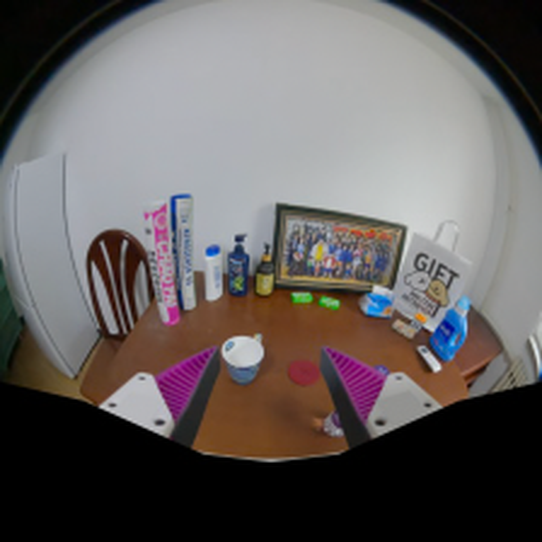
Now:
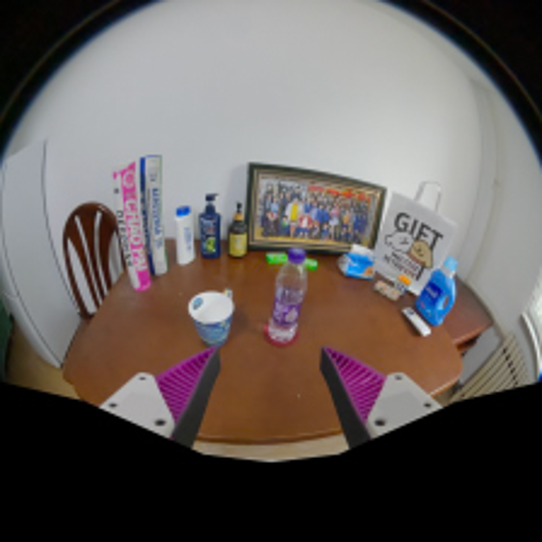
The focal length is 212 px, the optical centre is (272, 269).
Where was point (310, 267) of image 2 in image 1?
[333, 306]
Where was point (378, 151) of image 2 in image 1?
[400, 188]
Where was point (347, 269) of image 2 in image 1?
[367, 309]
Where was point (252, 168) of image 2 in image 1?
[279, 209]
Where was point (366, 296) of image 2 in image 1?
[384, 334]
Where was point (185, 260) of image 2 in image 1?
[213, 296]
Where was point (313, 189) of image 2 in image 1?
[337, 230]
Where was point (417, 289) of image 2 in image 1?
[432, 326]
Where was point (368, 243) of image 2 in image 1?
[388, 283]
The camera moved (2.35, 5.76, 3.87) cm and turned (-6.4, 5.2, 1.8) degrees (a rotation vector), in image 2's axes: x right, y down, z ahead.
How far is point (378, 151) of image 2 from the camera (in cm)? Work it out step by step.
In image 1: (400, 188)
Lens distortion: too large to triangulate
Depth ≈ 76.3 cm
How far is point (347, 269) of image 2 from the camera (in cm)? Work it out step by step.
In image 1: (367, 309)
Lens distortion: too large to triangulate
Depth ≈ 77.4 cm
